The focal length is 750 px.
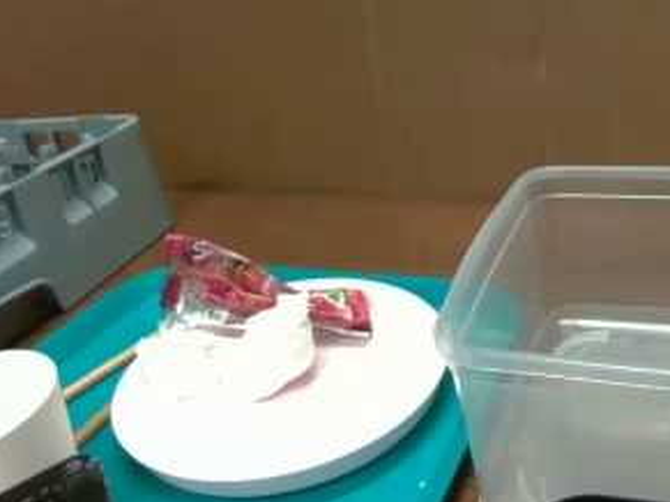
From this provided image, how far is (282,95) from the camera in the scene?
2.283 ft

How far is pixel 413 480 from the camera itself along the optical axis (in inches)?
14.18

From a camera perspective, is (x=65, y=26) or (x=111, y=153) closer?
(x=111, y=153)

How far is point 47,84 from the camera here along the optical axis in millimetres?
841

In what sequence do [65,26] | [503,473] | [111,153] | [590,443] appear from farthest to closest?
[65,26] > [111,153] > [503,473] > [590,443]

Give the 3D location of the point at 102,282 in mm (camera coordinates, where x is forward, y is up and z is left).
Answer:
(625, -24, 178)

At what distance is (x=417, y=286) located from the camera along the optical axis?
50.0 centimetres

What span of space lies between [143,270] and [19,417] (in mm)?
295

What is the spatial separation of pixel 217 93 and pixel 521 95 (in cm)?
29.6

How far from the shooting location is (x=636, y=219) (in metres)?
0.39

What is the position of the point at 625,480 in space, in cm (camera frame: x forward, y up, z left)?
(26.9, -8.7, -10.9)

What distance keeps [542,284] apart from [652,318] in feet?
0.23

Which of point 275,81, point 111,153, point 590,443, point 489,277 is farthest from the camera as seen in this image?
point 275,81

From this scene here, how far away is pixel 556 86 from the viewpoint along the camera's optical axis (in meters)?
0.57

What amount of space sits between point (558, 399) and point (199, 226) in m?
0.50

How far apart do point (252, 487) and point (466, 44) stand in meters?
0.38

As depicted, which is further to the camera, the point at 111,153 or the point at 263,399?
the point at 111,153

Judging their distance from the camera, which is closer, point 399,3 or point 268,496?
point 268,496

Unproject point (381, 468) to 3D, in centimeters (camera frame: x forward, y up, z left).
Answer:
(37.2, -10.7, -2.4)

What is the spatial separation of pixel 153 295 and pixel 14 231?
0.335 feet

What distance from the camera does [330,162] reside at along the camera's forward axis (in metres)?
0.70

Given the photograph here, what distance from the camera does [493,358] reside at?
0.870 ft

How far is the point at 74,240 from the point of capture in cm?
60.4
